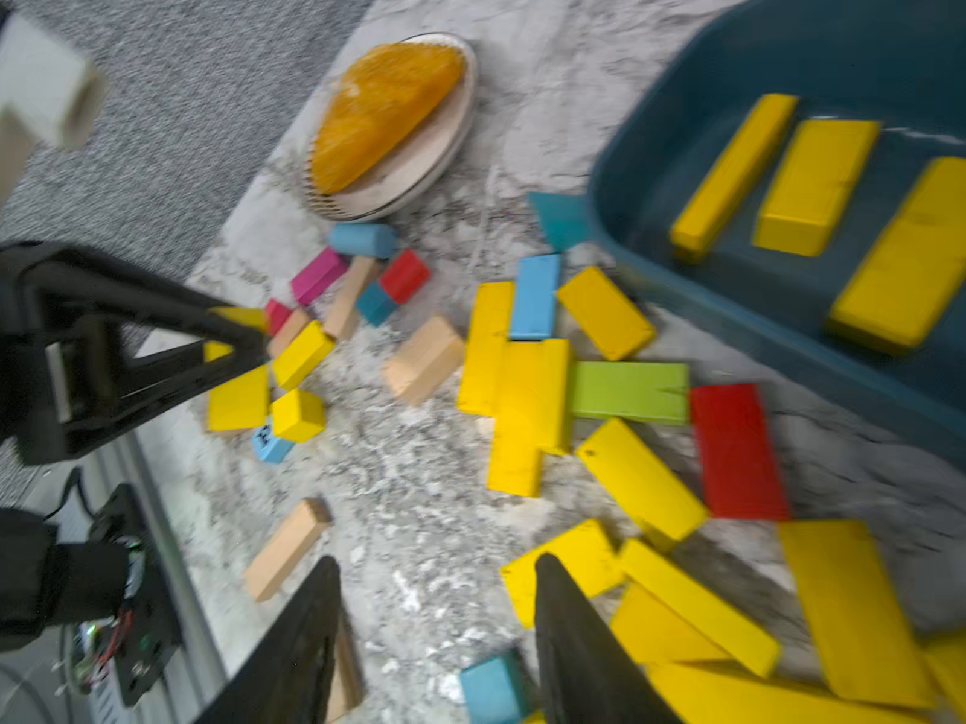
Looking at this photo directly, which side of the picture is the yellow bar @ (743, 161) on, right or left?
Answer:
right
From the camera's view, which side of the yellow bar, left or right, is farther from the gripper?
Answer:
right
